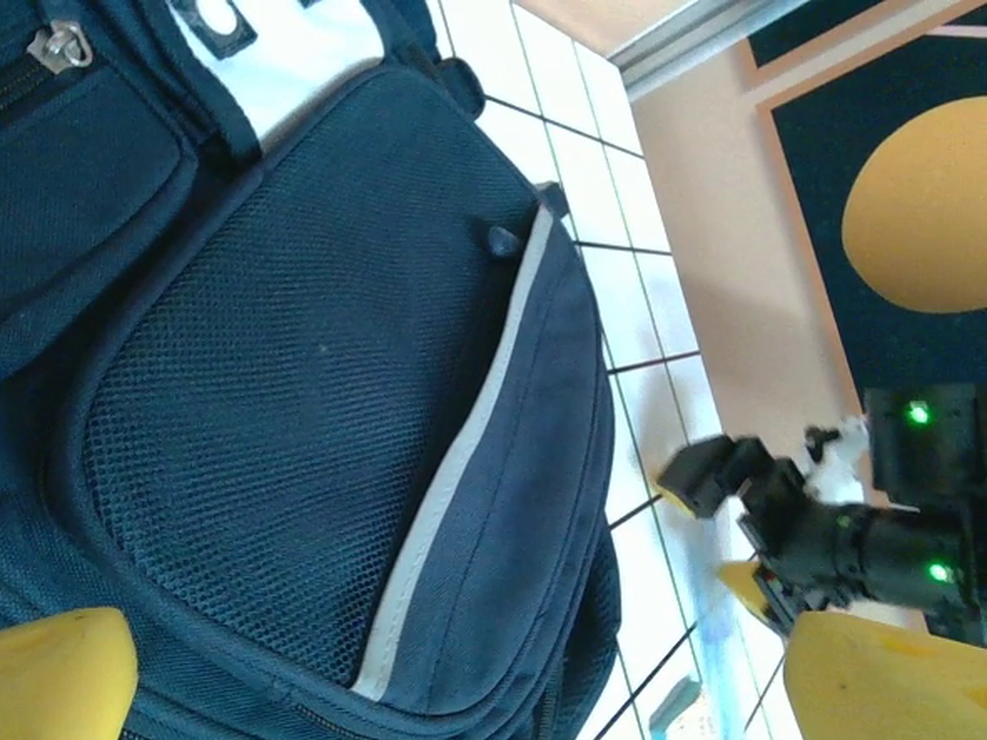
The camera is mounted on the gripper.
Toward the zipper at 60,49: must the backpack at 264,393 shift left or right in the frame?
Left.
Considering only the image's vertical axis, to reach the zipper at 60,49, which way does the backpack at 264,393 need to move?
Up.
